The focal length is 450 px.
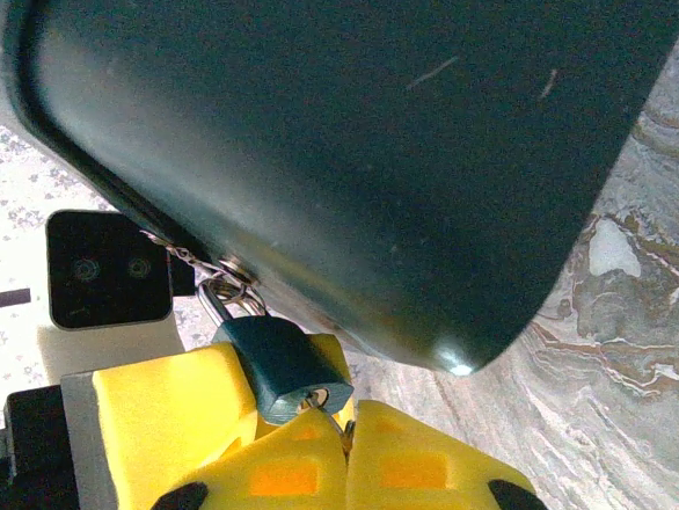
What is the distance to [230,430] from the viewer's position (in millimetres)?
87

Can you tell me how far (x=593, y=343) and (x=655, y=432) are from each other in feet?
0.102

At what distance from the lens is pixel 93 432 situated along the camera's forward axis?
10.0 cm

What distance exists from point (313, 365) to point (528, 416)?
5.60 inches

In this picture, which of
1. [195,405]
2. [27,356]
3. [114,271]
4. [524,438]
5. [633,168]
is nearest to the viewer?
[195,405]

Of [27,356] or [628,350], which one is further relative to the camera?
[27,356]

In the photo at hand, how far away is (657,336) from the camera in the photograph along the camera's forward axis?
0.120 metres

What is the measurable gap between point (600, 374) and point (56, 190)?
2.468 feet

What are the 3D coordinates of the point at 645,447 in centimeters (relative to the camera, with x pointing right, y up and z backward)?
(8.9, -5.6, -12.9)

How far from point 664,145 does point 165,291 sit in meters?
0.168

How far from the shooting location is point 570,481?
169 mm

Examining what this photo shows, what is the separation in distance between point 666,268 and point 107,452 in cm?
14.0

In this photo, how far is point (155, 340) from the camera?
0.576 feet

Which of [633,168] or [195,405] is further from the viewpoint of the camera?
[633,168]

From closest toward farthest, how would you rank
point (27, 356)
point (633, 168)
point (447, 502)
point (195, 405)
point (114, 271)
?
point (447, 502) → point (195, 405) → point (633, 168) → point (114, 271) → point (27, 356)

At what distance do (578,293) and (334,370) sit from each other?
99mm

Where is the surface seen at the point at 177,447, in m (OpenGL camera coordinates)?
(-0.032, -0.038, -0.089)

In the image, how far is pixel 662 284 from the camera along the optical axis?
0.385 ft

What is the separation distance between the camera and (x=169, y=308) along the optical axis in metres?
0.177

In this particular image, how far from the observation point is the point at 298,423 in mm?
82

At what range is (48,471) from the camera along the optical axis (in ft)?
0.421

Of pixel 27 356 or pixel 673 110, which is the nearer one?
pixel 673 110

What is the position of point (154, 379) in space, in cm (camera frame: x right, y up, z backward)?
(-3.9, -2.6, -9.4)
